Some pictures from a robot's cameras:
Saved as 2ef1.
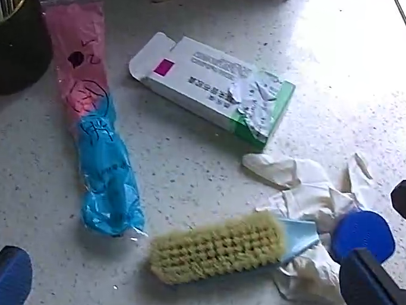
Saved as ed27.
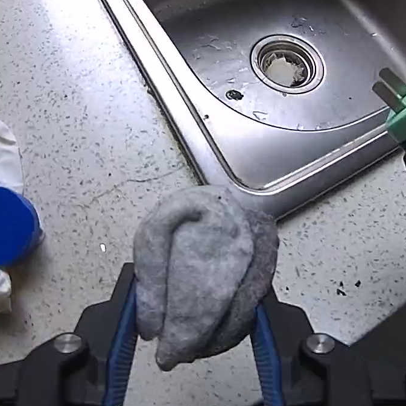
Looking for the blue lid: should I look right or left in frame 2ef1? right
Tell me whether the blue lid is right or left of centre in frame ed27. left
